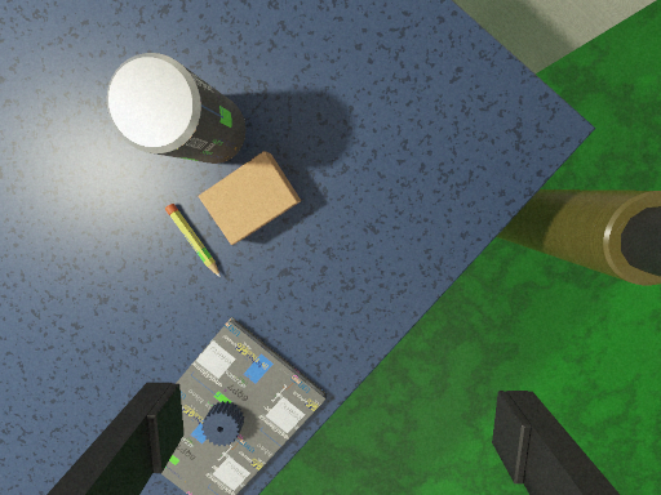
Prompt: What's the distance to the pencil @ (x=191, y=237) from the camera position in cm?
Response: 38.3

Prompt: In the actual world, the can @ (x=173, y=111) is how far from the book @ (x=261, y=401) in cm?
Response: 30.1

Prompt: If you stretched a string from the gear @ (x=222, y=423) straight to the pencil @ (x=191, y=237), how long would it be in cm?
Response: 19.4

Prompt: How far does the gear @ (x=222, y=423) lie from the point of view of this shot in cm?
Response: 39.0

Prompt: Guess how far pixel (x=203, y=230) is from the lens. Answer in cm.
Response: 39.2

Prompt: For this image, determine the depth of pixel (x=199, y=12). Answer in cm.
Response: 35.8

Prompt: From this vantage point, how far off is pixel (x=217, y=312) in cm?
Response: 40.5

